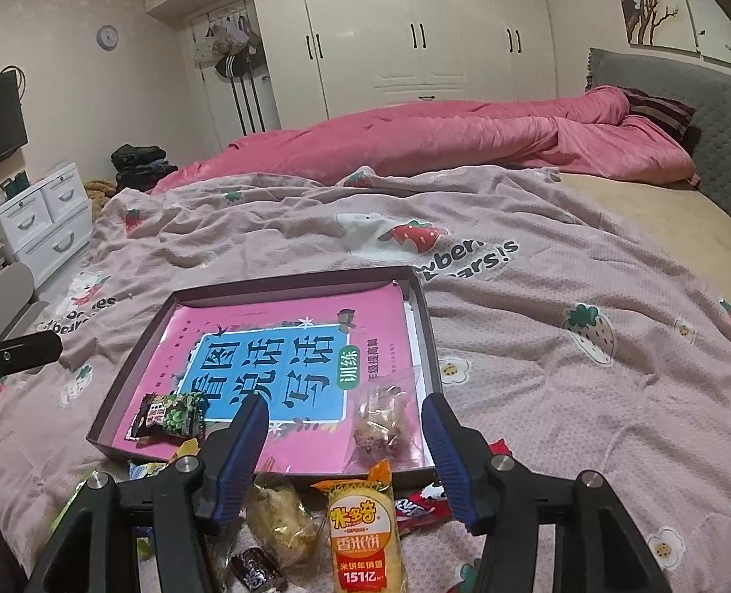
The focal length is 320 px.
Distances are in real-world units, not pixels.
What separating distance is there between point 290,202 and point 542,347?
1.614 feet

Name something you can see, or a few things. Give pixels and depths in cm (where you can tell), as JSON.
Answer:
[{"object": "clear wrapped pastry", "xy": [283, 517]}, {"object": "shallow dark box", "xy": [136, 369], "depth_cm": 27.5}, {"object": "green pea snack pack", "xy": [170, 414], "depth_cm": 22.2}, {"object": "small dark candy", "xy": [257, 572], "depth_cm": 12.9}, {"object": "red pack", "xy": [420, 506], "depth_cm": 15.2}, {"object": "yellow rice cracker pack", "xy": [367, 538], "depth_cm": 13.2}]

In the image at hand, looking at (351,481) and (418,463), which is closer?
(351,481)

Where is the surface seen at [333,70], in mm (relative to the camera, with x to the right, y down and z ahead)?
(-217, -1752, 2047)

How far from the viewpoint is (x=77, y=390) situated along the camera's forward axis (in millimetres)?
268

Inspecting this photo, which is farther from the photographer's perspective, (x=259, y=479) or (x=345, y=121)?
(x=345, y=121)

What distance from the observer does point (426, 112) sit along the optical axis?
3.868 feet

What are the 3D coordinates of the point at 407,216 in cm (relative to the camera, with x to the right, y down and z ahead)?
(6.3, -11.9, 47.3)

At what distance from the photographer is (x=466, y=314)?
0.306 meters

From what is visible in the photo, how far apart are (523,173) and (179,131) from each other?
2969mm

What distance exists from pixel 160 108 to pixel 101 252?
240.2 centimetres

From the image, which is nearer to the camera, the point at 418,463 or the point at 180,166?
the point at 418,463

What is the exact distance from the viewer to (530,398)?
223 mm

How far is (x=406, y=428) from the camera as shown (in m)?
0.190

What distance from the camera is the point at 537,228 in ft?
1.313

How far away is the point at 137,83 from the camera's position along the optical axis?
5.452ft

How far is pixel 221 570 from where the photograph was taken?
0.435 feet

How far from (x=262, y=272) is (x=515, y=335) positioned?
0.317 m
